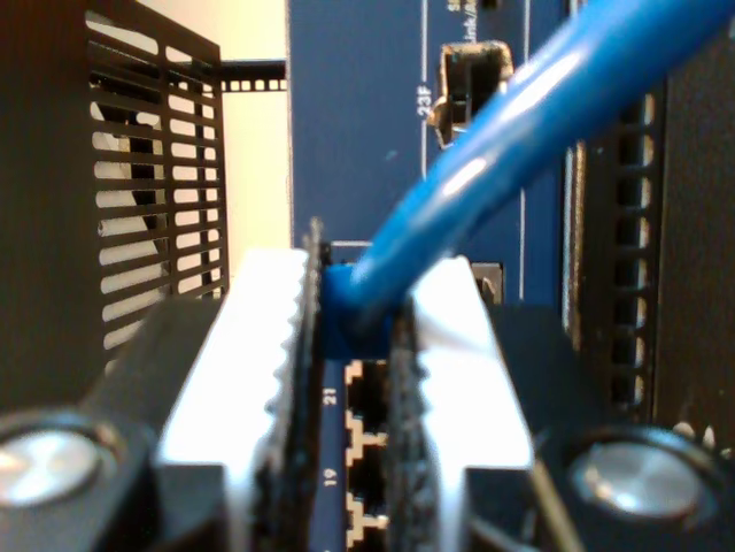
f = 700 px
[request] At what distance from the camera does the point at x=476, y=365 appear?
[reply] 0.08 m.
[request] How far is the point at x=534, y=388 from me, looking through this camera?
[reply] 0.08 m.
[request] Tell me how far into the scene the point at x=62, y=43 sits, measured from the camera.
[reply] 0.32 m.
